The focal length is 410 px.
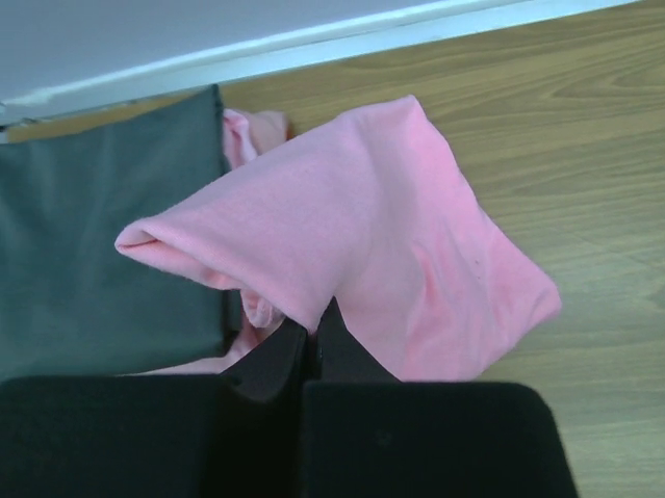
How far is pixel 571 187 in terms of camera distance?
1.035 feet

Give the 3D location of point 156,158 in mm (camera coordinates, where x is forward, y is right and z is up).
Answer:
(299, -129, 66)

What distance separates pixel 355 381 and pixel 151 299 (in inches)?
8.83

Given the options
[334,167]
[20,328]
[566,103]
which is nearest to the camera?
[334,167]

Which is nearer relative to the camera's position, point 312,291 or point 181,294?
point 312,291

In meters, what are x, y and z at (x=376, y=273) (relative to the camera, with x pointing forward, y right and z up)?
(0.160, 0.017, -0.010)

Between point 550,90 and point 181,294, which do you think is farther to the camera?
point 550,90

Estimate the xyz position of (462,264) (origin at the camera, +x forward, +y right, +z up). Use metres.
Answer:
(0.206, 0.066, -0.008)

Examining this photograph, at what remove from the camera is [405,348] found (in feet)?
0.578

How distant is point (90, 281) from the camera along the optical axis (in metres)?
0.277

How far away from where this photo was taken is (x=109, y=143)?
12.50 inches

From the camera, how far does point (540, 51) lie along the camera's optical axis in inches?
13.10

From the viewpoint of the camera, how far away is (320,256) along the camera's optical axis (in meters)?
0.128

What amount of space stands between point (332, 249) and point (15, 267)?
0.960ft

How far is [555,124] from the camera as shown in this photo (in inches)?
12.74

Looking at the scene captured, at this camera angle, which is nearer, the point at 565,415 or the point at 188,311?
the point at 188,311

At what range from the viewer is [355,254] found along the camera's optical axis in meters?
0.144

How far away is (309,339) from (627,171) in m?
0.323

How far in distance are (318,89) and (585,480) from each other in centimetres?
37.3

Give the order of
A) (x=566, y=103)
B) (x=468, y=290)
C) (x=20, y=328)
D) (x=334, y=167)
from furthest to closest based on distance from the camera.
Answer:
1. (x=566, y=103)
2. (x=20, y=328)
3. (x=468, y=290)
4. (x=334, y=167)

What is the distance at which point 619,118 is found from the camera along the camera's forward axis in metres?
0.316

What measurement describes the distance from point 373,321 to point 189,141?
0.207 meters

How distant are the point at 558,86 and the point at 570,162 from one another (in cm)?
6.4
